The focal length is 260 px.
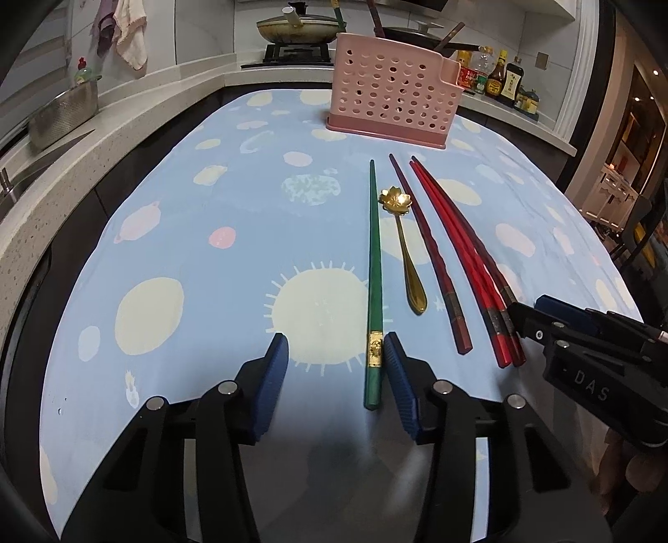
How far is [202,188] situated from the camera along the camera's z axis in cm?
20.0

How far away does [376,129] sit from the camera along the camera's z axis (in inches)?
12.49

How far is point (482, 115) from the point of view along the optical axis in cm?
59.8

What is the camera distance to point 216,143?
0.264 m

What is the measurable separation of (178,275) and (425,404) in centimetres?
15.0

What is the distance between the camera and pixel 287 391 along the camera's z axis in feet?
0.358

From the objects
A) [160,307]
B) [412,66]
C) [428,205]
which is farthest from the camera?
[412,66]

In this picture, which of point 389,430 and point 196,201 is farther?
point 196,201

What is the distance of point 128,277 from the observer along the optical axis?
13.4 centimetres

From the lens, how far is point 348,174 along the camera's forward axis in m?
0.235

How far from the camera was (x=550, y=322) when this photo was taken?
0.106m

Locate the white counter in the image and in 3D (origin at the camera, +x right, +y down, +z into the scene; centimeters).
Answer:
(138, 121), at (-27.0, -20.7, 23.0)

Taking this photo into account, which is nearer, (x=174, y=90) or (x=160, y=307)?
(x=160, y=307)

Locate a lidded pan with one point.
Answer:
[292,29]

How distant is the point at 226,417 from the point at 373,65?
1.190 ft

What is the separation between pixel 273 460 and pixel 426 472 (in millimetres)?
70

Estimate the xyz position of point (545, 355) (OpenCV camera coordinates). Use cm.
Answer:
(11.4, 4.5, 9.8)

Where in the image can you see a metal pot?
(62, 117)

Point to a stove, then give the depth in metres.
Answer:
(292, 57), 0.645 metres

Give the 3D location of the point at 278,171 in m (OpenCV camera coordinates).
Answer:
(-0.052, -0.095, 0.226)

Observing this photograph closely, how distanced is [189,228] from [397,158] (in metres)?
0.237

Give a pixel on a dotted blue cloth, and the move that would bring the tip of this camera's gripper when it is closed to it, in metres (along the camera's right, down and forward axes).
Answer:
(250, 208), offset (-0.064, -0.083, 0.056)
